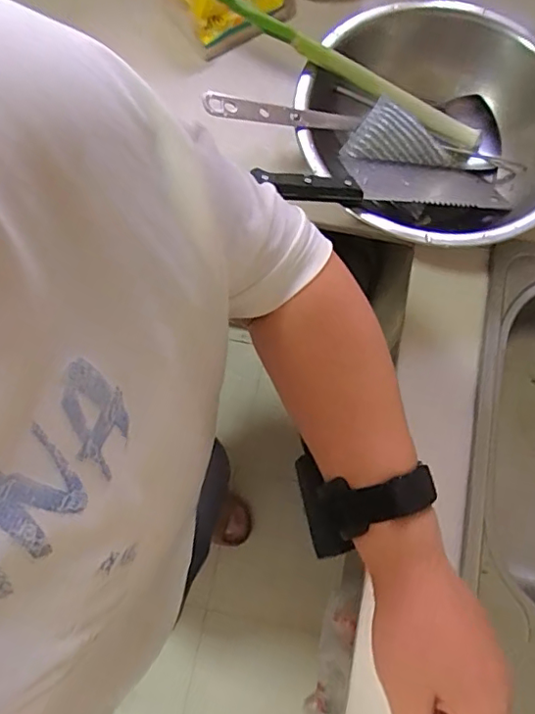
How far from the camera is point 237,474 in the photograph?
1.272 m

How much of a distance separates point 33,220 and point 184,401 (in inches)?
4.61

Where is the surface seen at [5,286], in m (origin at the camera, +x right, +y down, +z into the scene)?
(-0.094, -0.025, 0.198)

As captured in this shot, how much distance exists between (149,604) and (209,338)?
0.575 feet

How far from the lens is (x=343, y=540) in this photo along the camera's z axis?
0.346 m

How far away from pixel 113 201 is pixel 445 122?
0.503 m

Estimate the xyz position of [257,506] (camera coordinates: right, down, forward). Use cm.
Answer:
(-2.2, 33.7, 126.1)

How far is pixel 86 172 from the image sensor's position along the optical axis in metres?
0.217

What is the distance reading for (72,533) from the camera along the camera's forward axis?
0.789 feet

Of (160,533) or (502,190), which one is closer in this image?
(160,533)

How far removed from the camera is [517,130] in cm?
59.4

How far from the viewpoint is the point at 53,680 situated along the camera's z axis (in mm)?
249

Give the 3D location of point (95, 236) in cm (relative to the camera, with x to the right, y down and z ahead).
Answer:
(-7.0, -5.0, 22.4)

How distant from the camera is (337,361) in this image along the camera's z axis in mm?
330

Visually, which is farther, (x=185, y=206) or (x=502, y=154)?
(x=502, y=154)

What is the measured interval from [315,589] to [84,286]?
1.154m

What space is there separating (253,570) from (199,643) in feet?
0.645

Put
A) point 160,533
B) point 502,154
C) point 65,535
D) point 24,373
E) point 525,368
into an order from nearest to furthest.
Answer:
point 24,373, point 65,535, point 160,533, point 502,154, point 525,368

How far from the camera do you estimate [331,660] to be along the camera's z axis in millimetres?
786

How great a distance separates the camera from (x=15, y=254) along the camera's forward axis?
199 millimetres

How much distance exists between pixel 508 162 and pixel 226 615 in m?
1.100

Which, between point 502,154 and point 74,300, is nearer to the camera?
point 74,300

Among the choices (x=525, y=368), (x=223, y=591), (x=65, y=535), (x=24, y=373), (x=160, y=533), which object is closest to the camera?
(x=24, y=373)
